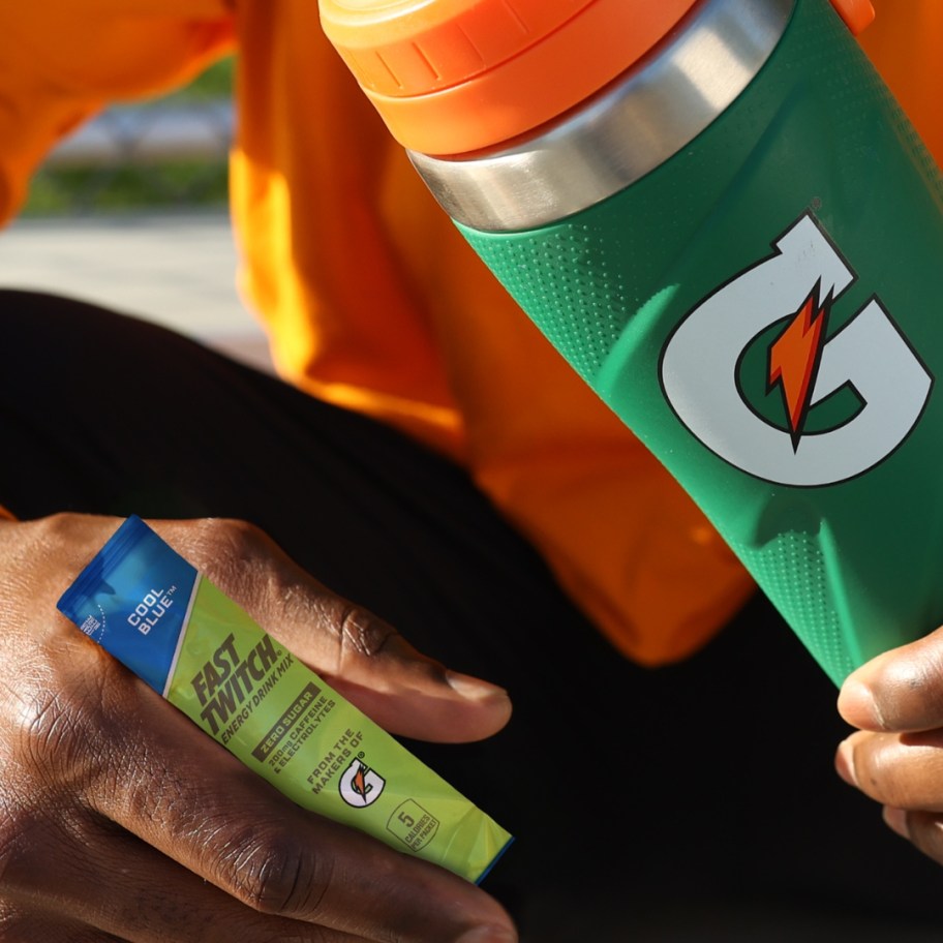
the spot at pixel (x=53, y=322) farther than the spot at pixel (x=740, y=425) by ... 145 mm.
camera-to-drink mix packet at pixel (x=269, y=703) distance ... 424 mm.
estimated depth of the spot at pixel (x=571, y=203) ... 415 mm.
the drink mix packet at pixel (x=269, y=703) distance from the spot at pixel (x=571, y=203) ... 130 mm.
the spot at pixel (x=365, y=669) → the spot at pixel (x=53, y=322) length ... 199 mm.
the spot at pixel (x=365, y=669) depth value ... 441 mm.
